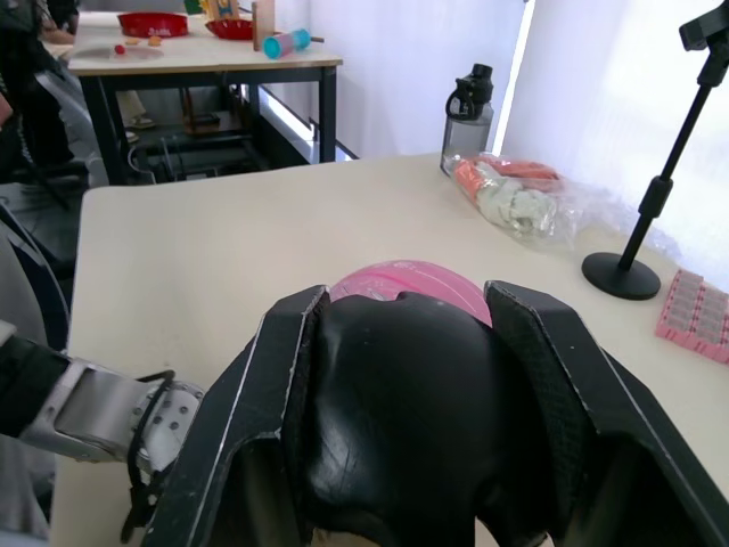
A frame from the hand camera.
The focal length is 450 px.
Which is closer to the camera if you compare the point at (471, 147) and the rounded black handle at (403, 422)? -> the rounded black handle at (403, 422)
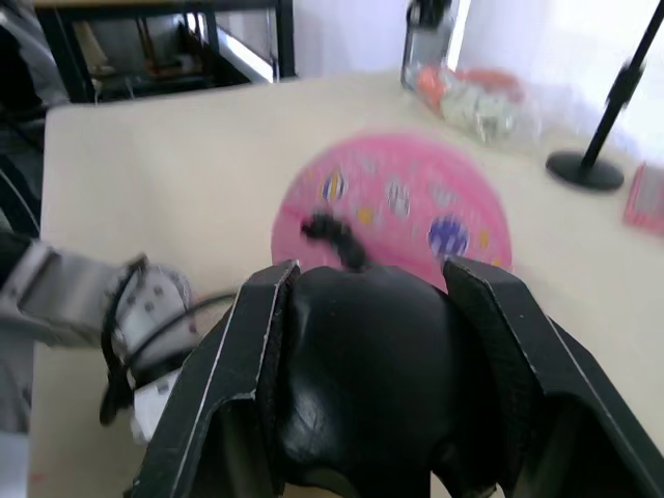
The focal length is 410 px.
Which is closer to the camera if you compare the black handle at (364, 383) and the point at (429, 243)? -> the black handle at (364, 383)
